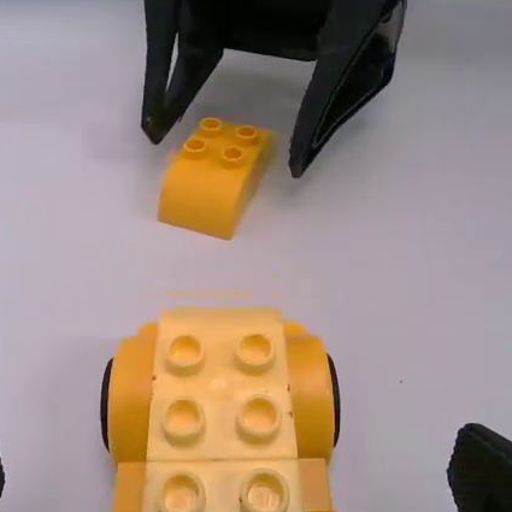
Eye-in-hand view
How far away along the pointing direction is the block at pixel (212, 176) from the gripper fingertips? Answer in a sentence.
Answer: Counting only the direction the gripper points, the block at pixel (212, 176) is ahead of the jaw tips by 11.5 centimetres.
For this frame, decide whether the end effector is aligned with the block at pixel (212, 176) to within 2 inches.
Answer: Yes
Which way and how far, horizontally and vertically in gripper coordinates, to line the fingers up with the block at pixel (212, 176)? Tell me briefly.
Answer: You'd move 0.5 centimetres to the left and 2.8 centimetres up.
